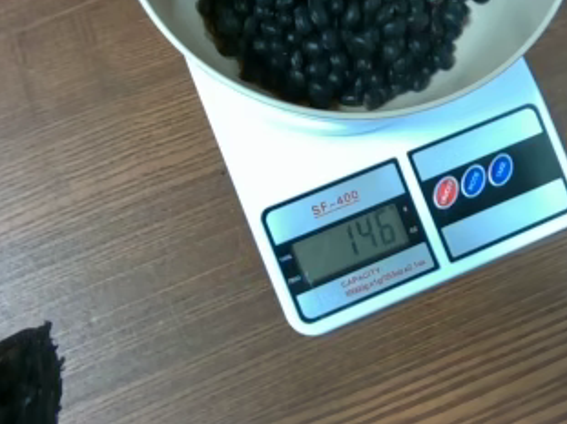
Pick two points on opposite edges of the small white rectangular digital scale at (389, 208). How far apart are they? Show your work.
Physical size ≈ 15.1 cm
Opposite edges: (243, 206), (537, 89)
Size in the image = √((537 − 243)² + (206 − 89)²) = 316 px
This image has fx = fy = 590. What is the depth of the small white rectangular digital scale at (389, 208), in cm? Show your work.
Distance from the camera = focal length × physical size / size in the image = 590 × 15.1 / 316 = 28.2 cm
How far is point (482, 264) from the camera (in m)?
0.292
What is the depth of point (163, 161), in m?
0.291
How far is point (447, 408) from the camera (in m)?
0.279
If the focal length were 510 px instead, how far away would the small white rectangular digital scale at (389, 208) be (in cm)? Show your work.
Distance from the camera = focal length × physical size / size in the image = 510 × 15.1 / 316 = 24.4 cm
